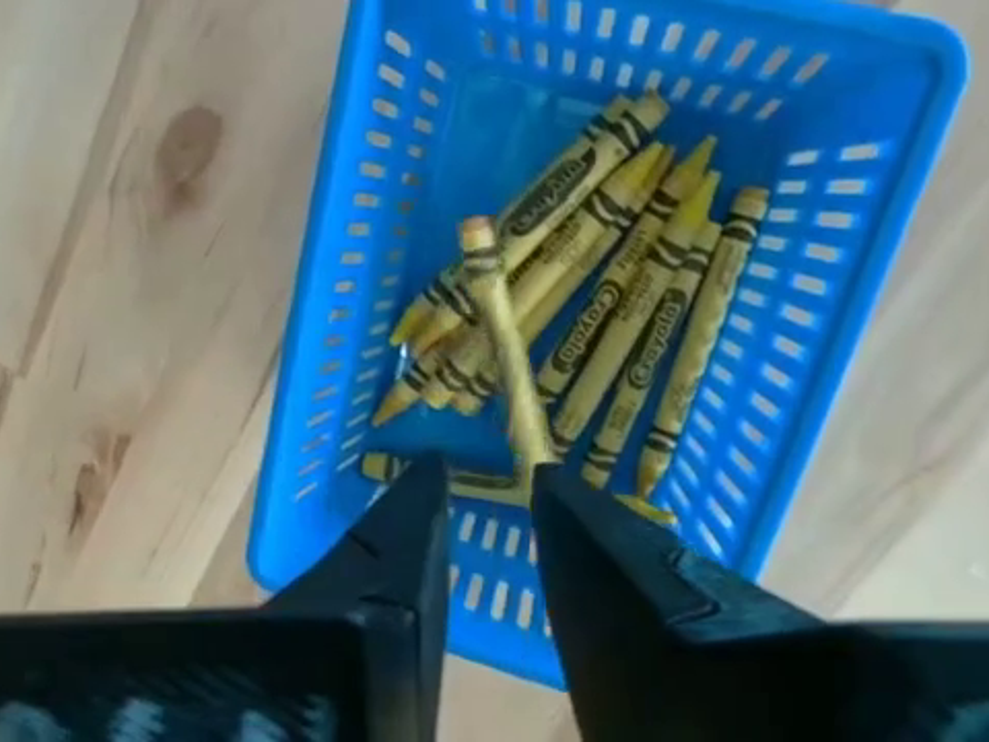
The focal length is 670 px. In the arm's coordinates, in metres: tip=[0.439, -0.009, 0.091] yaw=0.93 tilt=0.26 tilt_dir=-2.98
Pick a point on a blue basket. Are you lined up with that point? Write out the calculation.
Blue basket: at (392, 310)
Going straight down, the gripper lands at: (535, 385)
Gap right in the picture ≈ -0.042 m
Gap up in the picture ≈ 0.020 m
Picture right, in the arm's axes = (cos(yaw), sin(yaw)) = (cos(0.93), sin(0.93)) = (0.598, 0.802)
Picture up, in the arm's axes = (-sin(yaw), cos(yaw)) = (-0.802, 0.598)
Move = gap right × picture right + gap up × picture up = -0.042 × (0.598, 0.802) + 0.020 × (-0.802, 0.598) = (-0.041, -0.022) m
Goal = tip + move = (0.439, -0.009) + (-0.041, -0.022) = (0.398, -0.031) m
Distance to move = √((-0.041)² + (-0.022)²) = 0.047 m
Lined up (within 0.02 m)? 0.047 ≥ 0.02, so no
